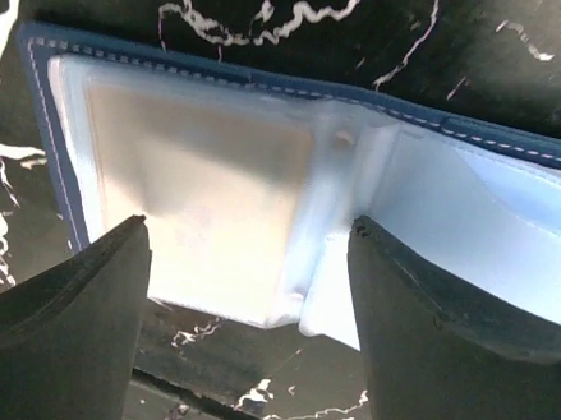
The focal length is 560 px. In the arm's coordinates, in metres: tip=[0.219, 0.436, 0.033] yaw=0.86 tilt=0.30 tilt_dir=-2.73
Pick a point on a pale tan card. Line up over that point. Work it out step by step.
Pale tan card: pixel (203, 183)
Spot straight below the gripper: (253, 207)
Offset right in the picture ≈ -0.014 m
Offset up in the picture ≈ 0.006 m
Picture right, in the arm's axes = (cos(yaw), sin(yaw)) = (cos(0.86), sin(0.86)) = (0.652, 0.758)
Picture up, in the arm's axes = (-sin(yaw), cos(yaw)) = (-0.758, 0.652)
Move = offset right * picture right + offset up * picture up = -0.014 * (0.652, 0.758) + 0.006 * (-0.758, 0.652) = (-0.014, -0.007) m
Target = tip + move = (0.219, 0.436) + (-0.014, -0.007) = (0.205, 0.429) m
Length of the move = sqrt((-0.014)^2 + (-0.007)^2) = 0.016 m
Lined up before moving (within 0.02 m)? 0.016 < 0.02, so yes
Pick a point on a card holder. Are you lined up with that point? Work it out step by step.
Card holder: pixel (376, 187)
Spot straight below the gripper: (253, 207)
Offset right in the picture ≈ 0.031 m
Offset up in the picture ≈ 0.013 m
Picture right, in the arm's axes = (cos(yaw), sin(yaw)) = (cos(0.86), sin(0.86)) = (0.652, 0.758)
Picture up, in the arm's axes = (-sin(yaw), cos(yaw)) = (-0.758, 0.652)
Move = offset right * picture right + offset up * picture up = 0.031 * (0.652, 0.758) + 0.013 * (-0.758, 0.652) = (0.010, 0.032) m
Target = tip + move = (0.219, 0.436) + (0.010, 0.032) = (0.229, 0.468) m
Length of the move = sqrt(0.010^2 + 0.032^2) = 0.034 m
Lined up (within 0.02 m)? 0.034 >= 0.02, so no
